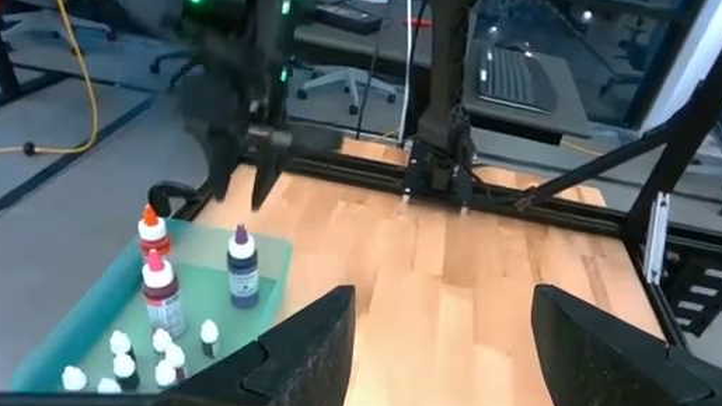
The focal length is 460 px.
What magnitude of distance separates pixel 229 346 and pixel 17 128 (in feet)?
8.425

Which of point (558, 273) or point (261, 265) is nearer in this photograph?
point (261, 265)

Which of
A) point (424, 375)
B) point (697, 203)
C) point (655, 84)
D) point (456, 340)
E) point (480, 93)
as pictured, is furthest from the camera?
point (655, 84)

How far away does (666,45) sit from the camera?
10.638 feet

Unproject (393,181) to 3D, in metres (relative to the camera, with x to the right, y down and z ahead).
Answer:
(0.061, -0.039, 0.840)

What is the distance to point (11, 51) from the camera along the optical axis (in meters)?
3.211

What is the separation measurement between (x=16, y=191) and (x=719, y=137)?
3.758 m

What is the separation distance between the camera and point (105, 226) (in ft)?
6.343

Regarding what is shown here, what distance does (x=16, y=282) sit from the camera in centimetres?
164.7

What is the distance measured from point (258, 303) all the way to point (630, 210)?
653mm

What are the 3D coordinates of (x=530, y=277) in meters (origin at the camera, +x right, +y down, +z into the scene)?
(0.264, 0.117, 0.683)

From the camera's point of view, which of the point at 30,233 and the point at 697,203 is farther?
the point at 697,203

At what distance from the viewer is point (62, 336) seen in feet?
1.496

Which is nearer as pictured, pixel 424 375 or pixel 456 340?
pixel 424 375

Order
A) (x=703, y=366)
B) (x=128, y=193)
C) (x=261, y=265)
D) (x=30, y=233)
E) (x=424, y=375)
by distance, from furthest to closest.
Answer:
1. (x=128, y=193)
2. (x=30, y=233)
3. (x=261, y=265)
4. (x=424, y=375)
5. (x=703, y=366)

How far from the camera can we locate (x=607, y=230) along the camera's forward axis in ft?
2.608

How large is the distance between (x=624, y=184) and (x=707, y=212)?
57.4 centimetres

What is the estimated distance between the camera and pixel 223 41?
398 mm

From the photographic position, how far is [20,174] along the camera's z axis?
2.148m

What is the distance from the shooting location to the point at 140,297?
0.573 m

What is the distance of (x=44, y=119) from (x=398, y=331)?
8.884 feet

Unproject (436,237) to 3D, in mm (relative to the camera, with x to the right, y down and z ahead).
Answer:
(126, 57, 741)

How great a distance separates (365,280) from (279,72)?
0.322 metres
